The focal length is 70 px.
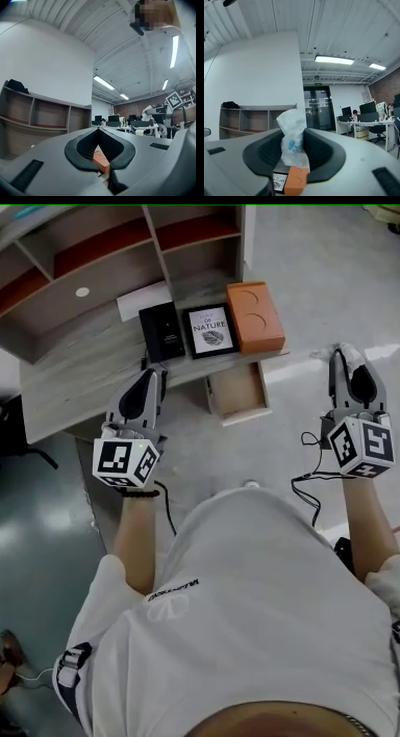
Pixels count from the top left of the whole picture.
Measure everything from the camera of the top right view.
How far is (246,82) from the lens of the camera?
0.777 m

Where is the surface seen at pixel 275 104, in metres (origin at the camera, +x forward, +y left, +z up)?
(0.760, 0.296, -0.074)

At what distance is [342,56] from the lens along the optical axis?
2.034 m

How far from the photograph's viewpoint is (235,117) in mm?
658

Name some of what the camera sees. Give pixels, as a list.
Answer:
- crumpled white bag (291, 114)

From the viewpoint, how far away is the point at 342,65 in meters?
2.502

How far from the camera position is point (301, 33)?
1275 mm

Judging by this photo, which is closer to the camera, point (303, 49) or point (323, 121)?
point (303, 49)

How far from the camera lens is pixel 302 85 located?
853 mm

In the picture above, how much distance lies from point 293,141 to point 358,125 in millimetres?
2963

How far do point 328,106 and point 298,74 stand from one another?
3.245 m

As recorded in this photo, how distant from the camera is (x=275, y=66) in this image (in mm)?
878

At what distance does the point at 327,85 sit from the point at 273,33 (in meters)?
3.447

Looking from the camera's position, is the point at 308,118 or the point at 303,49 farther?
the point at 308,118

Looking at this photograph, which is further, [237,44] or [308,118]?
[308,118]

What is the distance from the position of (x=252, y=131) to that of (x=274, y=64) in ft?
2.841

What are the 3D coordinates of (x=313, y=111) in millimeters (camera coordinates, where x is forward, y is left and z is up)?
(3566, -583, -654)

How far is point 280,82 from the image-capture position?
830mm
